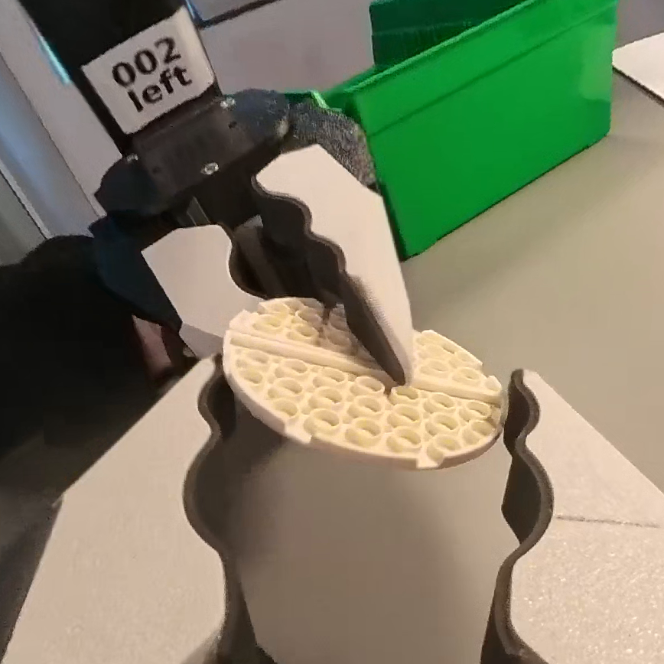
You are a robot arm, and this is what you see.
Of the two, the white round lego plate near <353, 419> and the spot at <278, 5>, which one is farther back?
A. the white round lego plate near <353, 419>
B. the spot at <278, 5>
B.
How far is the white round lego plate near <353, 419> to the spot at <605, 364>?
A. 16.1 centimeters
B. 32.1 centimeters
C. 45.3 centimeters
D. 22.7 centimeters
A.
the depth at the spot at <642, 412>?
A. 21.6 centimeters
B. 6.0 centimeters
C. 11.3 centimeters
A.
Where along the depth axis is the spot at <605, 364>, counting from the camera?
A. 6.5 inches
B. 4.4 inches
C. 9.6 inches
C.
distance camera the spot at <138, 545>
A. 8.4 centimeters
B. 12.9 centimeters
A.
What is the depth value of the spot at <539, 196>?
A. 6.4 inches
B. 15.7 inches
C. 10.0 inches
B.
